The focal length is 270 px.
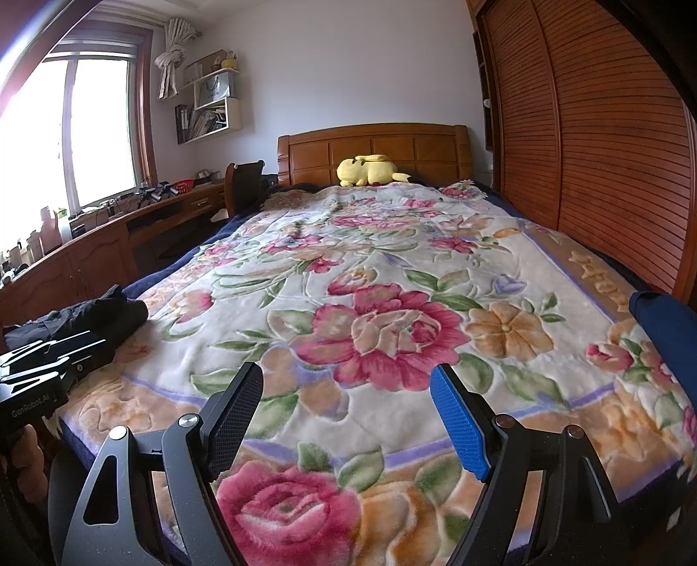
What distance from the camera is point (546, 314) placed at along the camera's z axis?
38.5cm

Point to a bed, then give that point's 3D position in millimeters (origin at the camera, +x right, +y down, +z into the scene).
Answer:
(580, 279), at (482, -36, 411)

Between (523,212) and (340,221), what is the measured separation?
3.042ft

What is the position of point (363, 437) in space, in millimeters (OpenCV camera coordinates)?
(14, 141, 245)

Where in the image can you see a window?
(65, 131)

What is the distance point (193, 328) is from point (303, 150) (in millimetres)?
1720

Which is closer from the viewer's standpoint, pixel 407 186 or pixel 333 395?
pixel 333 395

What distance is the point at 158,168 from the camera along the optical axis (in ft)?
4.966

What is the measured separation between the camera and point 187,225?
1527 mm

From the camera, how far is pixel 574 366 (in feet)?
0.871

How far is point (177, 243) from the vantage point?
146.1cm

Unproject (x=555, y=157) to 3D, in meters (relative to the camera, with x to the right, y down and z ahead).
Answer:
(0.815, -0.550, 0.726)

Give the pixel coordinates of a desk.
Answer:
[109,235]

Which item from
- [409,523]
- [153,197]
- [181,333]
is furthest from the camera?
[153,197]

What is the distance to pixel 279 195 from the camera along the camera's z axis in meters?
1.619

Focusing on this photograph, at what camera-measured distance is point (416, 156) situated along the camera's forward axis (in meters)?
1.642

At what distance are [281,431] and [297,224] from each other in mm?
938

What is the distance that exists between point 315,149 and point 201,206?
89.9 cm

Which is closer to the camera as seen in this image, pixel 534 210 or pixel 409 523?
pixel 409 523

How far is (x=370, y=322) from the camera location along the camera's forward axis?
44.0 cm
